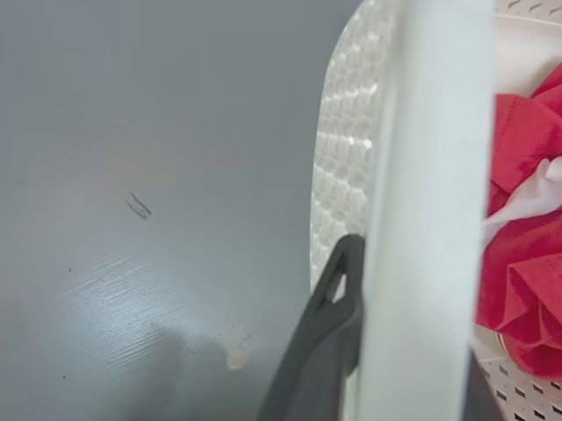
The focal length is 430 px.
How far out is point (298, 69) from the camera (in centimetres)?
19.6

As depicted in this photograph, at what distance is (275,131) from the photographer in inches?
7.90

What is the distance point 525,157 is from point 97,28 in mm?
189

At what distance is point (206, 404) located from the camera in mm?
219

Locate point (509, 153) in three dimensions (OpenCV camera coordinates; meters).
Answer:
(0.104, -0.027, 0.183)

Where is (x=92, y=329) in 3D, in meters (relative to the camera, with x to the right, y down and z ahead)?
(-0.081, 0.052, 0.203)

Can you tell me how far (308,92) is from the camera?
19.9cm

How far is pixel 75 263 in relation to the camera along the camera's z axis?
0.196m

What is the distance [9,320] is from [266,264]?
108mm

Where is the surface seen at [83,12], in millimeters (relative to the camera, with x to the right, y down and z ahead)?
(-79, -81, 194)

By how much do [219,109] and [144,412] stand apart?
145mm

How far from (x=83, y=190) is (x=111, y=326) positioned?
61 mm

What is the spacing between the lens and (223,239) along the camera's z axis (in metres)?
0.207

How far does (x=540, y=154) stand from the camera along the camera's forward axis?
0.179 meters

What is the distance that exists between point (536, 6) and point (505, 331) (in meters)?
0.151

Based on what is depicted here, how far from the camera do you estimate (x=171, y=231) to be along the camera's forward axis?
20.1 centimetres

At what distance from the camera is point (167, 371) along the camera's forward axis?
0.212m
